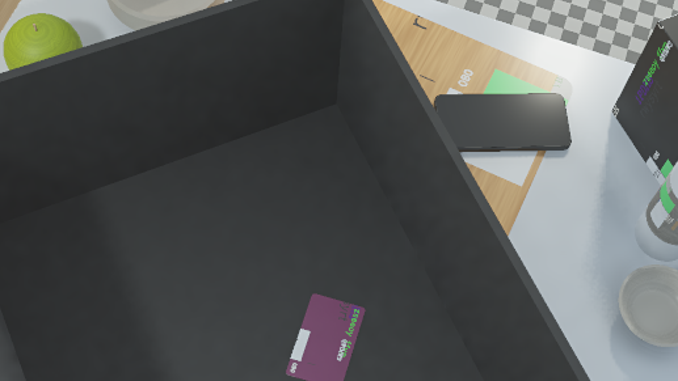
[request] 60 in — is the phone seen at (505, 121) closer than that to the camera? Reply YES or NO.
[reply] YES
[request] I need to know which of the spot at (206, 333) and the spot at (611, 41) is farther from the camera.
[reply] The more distant is the spot at (611, 41).
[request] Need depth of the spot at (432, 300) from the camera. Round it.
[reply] 40 in.
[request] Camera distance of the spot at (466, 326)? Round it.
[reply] It's about 39 in away.
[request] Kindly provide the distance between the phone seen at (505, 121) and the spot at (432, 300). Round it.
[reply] The distance is about 9 in.
